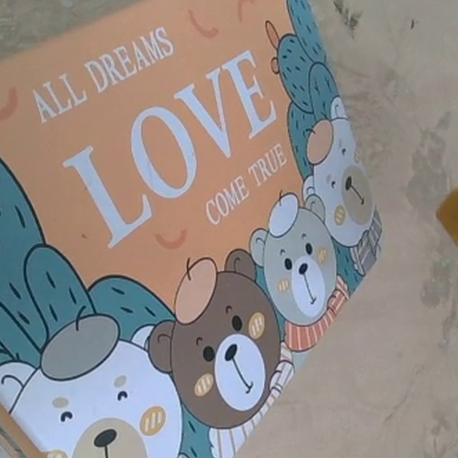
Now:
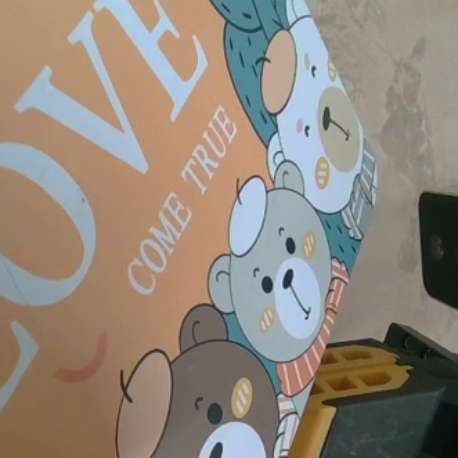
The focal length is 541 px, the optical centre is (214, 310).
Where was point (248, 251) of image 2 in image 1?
[279, 236]
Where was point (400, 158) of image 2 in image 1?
[424, 210]
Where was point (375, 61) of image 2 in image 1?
[403, 129]
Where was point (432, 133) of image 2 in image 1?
hidden
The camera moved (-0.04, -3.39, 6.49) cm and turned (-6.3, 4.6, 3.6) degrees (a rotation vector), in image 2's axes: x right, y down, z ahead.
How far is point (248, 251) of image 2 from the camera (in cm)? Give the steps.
Same point in image 1: (279, 236)
Lens distortion: small
With the camera's turn undone = (279, 236) rotated by (6.3, -4.6, -3.6) degrees = (229, 172)
Parallax in y = 172 - 251 = -79 px
Pixels from centre = 172 - 310 = -138 px
Depth = (focal length * move down - pixels from centre * move ahead) / parallax = (541 * (-3.39) - (-138) * 6.49) / (-79) = (-1833.99 - (-895.62)) / (-79) = -938.37 / (-79) = 11.9 cm
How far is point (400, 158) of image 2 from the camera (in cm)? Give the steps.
Same point in image 1: (424, 210)
Lens distortion: small
With the camera's turn undone = (424, 210) rotated by (6.3, -4.6, -3.6) degrees = (372, 139)
Parallax in x = 372 - 400 = -28 px
Pixels from centre = 372 - 214 = 158 px
Depth = (focal length * move right - pixels from centre * move ahead) / parallax = (541 * (-0.04) - 158 * 6.49) / (-28) = (-21.64 - 1025.42) / (-28) = -1047.06 / (-28) = 37.4 cm
